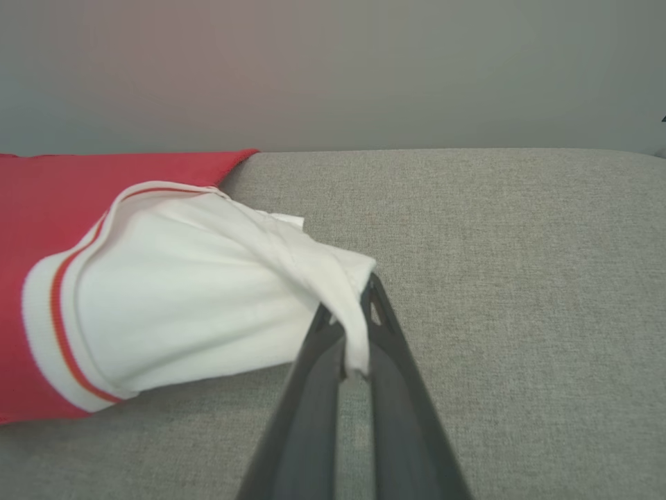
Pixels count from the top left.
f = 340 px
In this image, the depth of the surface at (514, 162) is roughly 25.4 cm.
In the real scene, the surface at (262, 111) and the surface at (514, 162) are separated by 31.3 cm, point to point.
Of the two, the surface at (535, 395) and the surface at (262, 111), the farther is the surface at (262, 111).
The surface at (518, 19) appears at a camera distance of 30.4 cm.
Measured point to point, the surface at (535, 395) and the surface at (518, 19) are 33.0 cm apart.
